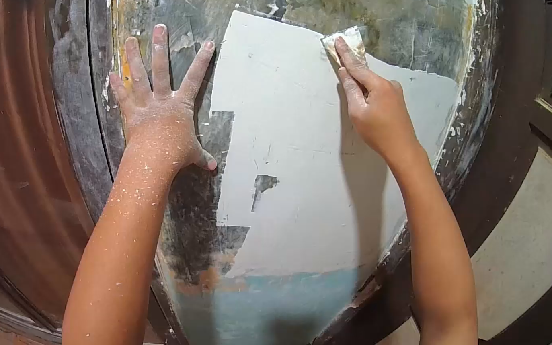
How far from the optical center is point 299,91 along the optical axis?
31.0cm

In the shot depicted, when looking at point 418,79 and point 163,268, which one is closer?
point 418,79

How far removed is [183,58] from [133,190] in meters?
0.164

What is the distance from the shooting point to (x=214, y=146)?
0.327 meters

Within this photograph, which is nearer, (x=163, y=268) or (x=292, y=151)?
(x=292, y=151)

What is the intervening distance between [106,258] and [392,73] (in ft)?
1.363

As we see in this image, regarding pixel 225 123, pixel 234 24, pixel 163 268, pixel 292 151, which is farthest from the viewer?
pixel 163 268

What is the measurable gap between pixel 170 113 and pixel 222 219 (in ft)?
0.733

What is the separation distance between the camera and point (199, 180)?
35.1cm

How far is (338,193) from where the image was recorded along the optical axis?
432 millimetres

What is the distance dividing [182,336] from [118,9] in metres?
0.944

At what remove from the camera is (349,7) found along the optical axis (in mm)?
255

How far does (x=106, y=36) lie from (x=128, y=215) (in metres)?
0.214

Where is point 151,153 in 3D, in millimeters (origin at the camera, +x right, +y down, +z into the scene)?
(-108, -17, 196)

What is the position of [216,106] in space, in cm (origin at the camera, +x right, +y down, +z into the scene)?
(-7.3, -8.3, 29.6)

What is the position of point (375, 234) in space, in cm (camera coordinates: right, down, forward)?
(24.0, 14.4, 53.8)

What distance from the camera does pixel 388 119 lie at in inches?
9.89

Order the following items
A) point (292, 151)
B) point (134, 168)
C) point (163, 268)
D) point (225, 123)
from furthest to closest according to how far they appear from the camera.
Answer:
point (163, 268) → point (292, 151) → point (225, 123) → point (134, 168)

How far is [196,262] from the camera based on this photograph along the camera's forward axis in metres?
0.460

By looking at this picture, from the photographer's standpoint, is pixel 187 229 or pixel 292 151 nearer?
pixel 292 151

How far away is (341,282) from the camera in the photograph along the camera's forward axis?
0.650 m

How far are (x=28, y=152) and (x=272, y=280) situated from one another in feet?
2.408

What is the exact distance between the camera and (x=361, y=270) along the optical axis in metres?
0.643
